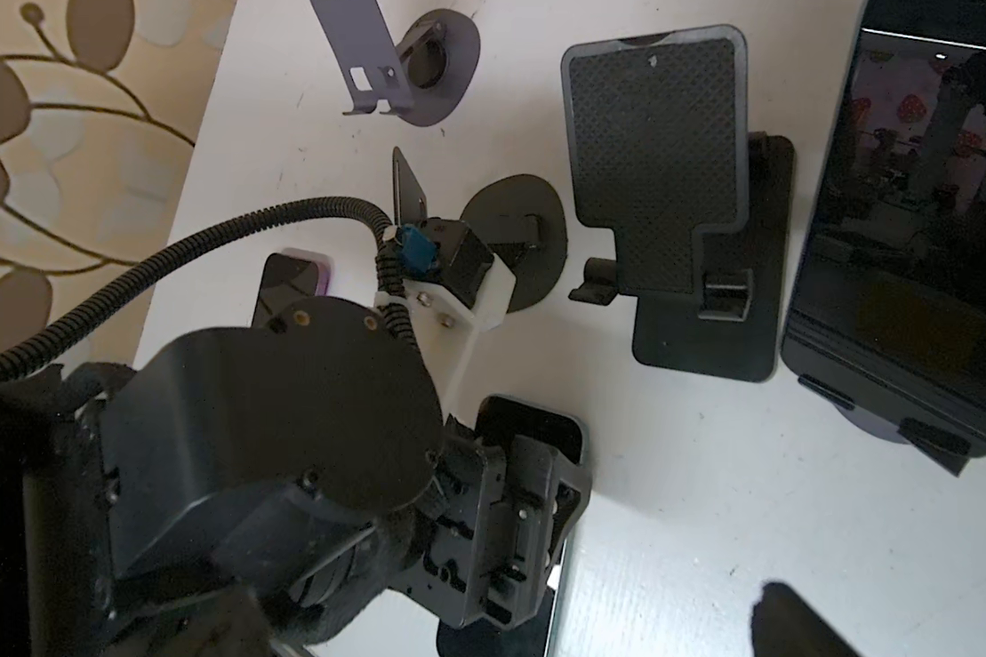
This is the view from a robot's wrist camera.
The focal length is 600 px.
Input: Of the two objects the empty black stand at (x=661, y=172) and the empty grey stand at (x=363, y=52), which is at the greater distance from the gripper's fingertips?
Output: The empty grey stand.
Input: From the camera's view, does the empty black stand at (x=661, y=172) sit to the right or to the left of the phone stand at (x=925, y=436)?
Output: Left.
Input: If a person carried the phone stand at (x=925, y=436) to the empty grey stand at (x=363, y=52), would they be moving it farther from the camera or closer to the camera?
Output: Farther.
